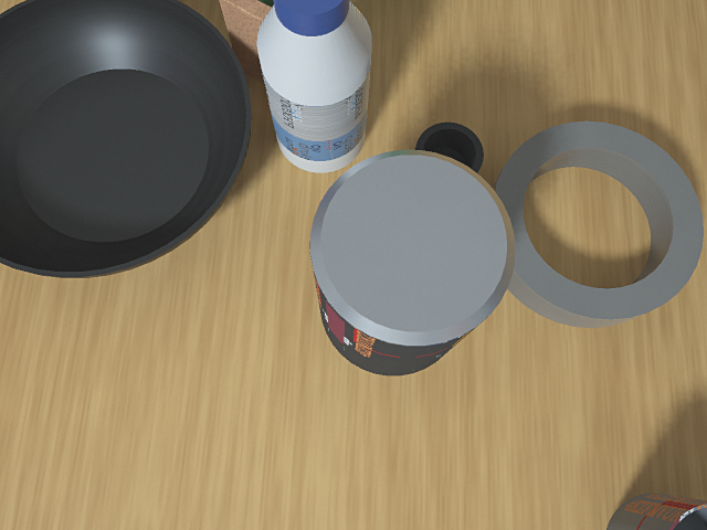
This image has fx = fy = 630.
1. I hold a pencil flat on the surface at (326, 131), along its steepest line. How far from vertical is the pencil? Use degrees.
Approximately 0 deg.
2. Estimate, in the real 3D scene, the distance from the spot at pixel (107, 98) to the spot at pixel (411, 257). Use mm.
Approximately 222 mm.
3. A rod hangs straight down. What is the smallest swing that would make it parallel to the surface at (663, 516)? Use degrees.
Approximately 0 deg.
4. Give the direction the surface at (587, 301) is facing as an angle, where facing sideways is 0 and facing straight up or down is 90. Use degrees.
Approximately 90 deg.
